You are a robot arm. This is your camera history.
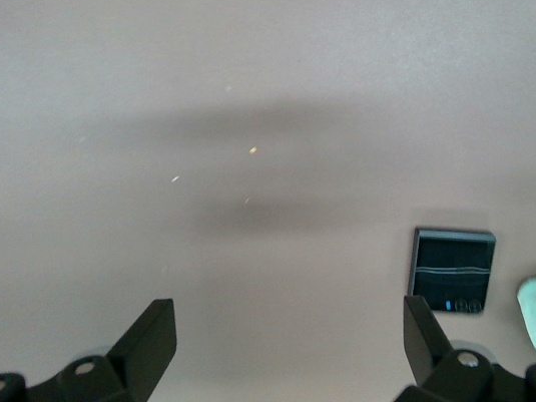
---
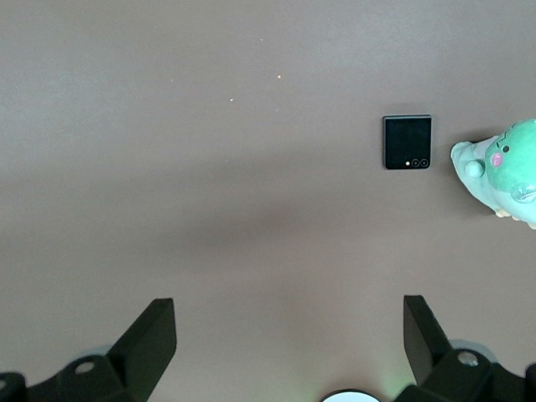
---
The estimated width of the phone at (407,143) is 0.072 m.
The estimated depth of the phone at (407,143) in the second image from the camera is 0.601 m.
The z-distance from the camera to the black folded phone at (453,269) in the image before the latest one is 0.371 m.
